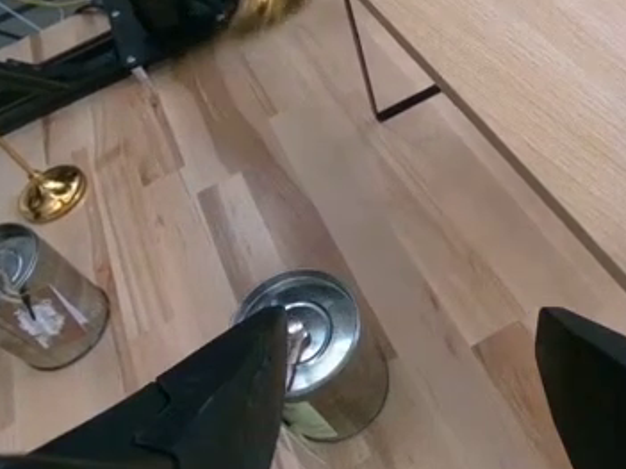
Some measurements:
Tell me the distance from the camera to the spot at pixel column 418, row 75.
0.536 meters
What's the camera's distance to the spot at pixel column 84, row 378?
0.451 meters
Can you tell if the spot at pixel column 172, row 136 is more than 1 meter away from the camera?
no
From where the camera sits, does the spot at pixel column 503, row 227 lie nearer than the spot at pixel column 197, row 464?
no
